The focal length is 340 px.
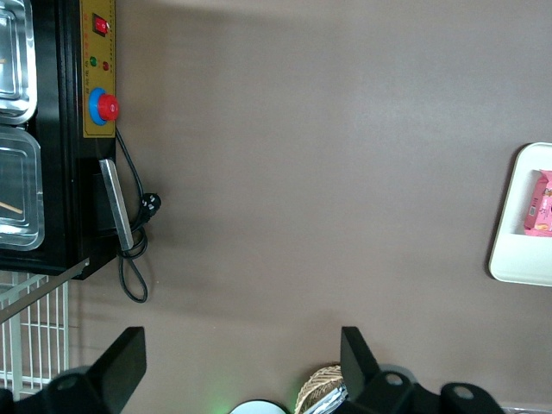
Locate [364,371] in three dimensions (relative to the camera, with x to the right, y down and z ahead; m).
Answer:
(0.027, 0.049, 0.103)

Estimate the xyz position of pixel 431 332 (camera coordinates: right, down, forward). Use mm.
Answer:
(305, 241, 663)

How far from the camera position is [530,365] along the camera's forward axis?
66.8 centimetres

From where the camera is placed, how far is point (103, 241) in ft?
1.894

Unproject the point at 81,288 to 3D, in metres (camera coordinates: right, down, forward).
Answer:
(-0.406, 0.159, 0.685)

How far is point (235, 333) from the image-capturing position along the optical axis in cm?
68.4

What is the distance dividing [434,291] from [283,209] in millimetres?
334

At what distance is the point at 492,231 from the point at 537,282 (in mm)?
133

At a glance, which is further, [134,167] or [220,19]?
[134,167]

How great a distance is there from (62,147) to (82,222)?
115 mm

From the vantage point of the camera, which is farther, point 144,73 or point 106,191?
point 144,73

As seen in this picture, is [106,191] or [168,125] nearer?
[106,191]

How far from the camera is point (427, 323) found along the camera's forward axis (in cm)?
66.0

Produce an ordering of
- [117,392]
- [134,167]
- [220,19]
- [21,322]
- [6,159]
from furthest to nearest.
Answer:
[21,322], [134,167], [220,19], [6,159], [117,392]

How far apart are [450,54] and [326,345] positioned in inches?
22.87

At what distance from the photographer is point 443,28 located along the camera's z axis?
544 millimetres

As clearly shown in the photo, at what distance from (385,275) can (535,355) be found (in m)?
0.346

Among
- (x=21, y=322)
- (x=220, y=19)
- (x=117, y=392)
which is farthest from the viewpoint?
(x=21, y=322)

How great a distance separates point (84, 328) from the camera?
0.700 m

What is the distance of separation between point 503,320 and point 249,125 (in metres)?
0.616

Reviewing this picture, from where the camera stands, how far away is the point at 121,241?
0.566 metres

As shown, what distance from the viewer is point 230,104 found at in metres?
0.587

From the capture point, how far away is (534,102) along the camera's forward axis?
0.562m
